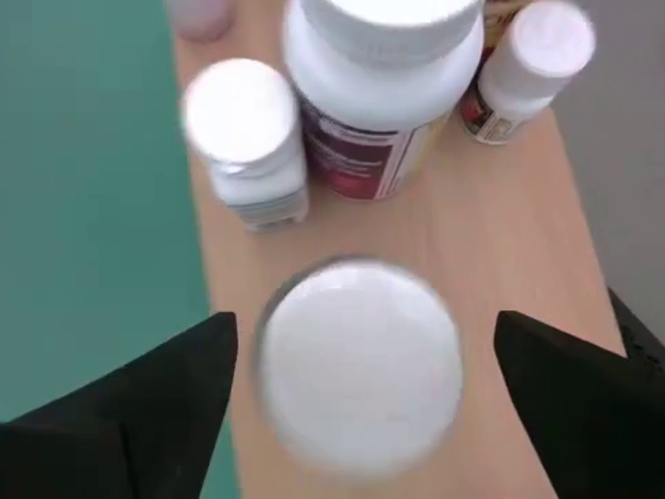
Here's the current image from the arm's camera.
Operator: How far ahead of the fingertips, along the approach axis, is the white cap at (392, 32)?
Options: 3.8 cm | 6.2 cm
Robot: 3.8 cm
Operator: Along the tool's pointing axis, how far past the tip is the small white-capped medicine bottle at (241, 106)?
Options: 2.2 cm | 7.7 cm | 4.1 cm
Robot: 7.7 cm
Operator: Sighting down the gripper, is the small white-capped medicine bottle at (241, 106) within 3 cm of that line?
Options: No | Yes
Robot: No
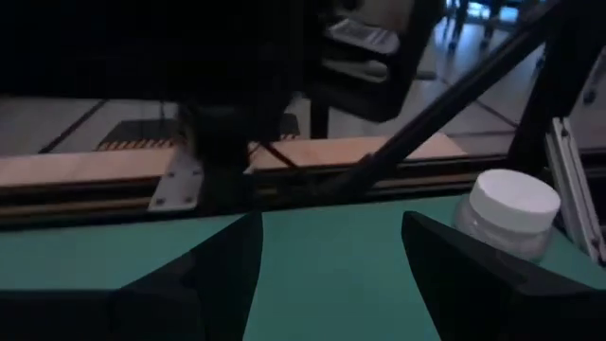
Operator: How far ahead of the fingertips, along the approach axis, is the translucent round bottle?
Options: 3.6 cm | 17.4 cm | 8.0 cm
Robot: 8.0 cm
